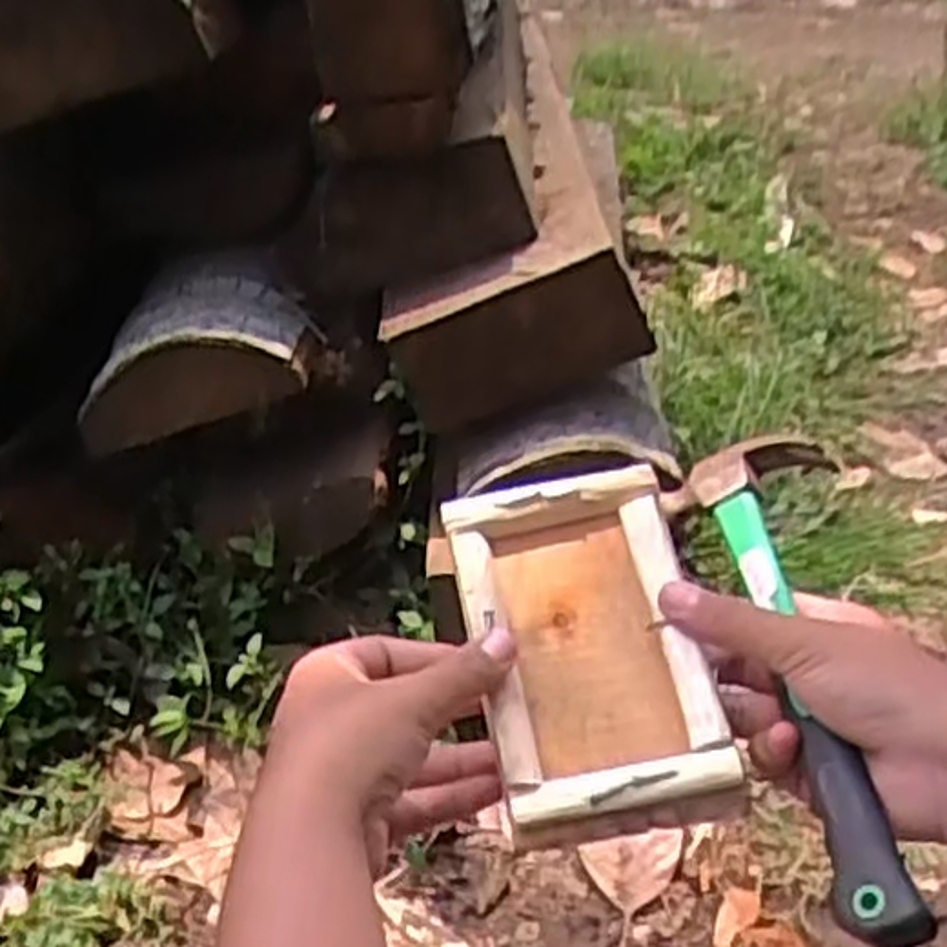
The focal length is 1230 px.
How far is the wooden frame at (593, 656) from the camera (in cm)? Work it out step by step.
Edge pixels: (558, 478), (638, 832)
Real size: about 15.9 cm
Size in the image = sqrt((638 - 558)^2 + (832 - 478)^2) = 363 px
Depth = focal length * real size / size in the image = 1230 * 15.9 / 363 = 53.9 cm
